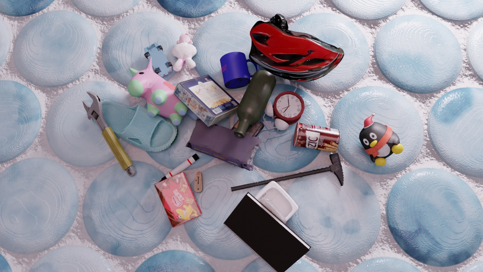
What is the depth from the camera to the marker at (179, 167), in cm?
100.6
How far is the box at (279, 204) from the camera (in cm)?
91.7
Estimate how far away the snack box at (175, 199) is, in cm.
97.7
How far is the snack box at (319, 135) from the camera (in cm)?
99.2
